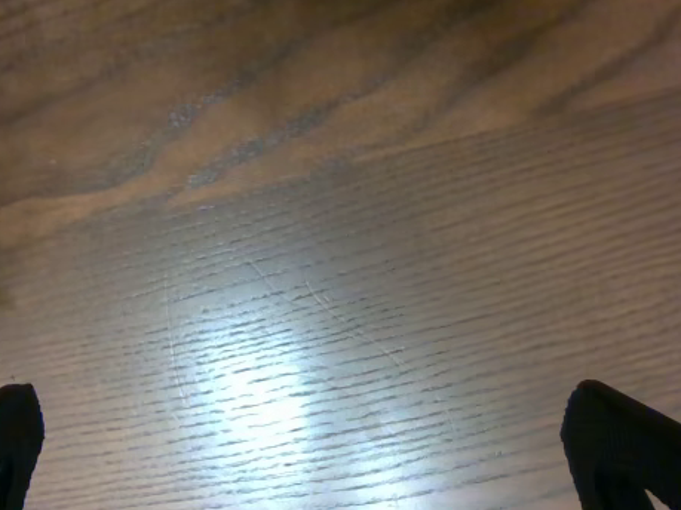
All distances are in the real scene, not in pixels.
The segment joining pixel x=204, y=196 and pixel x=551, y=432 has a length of 17 cm.
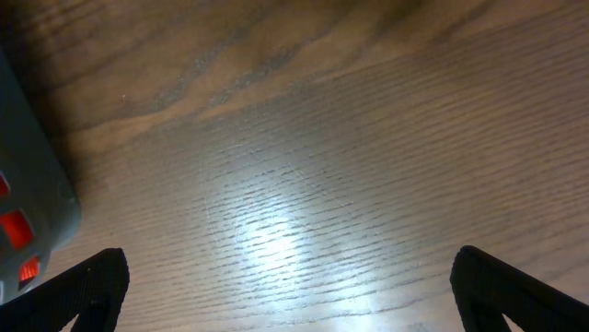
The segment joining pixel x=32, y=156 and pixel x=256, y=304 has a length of 18 cm.
